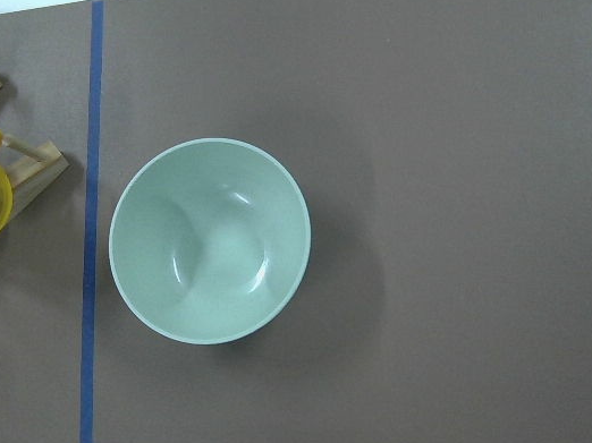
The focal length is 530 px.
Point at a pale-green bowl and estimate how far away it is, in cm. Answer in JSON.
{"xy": [210, 236], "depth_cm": 39.1}
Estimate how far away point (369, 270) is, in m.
0.374
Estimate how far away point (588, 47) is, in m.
0.371
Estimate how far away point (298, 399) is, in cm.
36.9
